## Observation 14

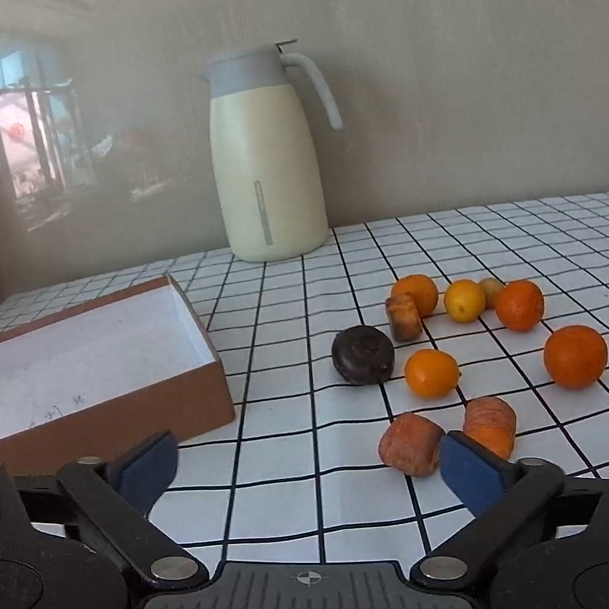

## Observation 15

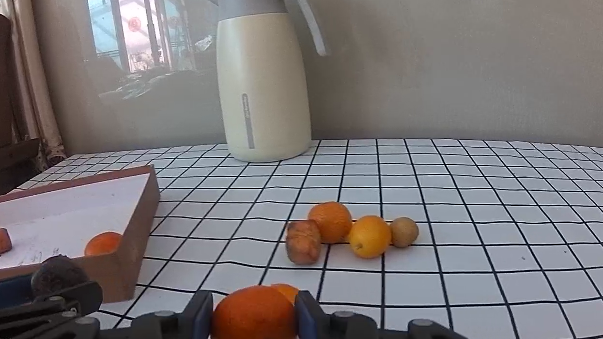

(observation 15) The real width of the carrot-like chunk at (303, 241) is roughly 1.2 in.
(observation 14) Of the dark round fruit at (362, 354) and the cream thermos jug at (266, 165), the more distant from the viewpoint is the cream thermos jug.
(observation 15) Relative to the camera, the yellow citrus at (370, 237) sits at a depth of 10.8 in.
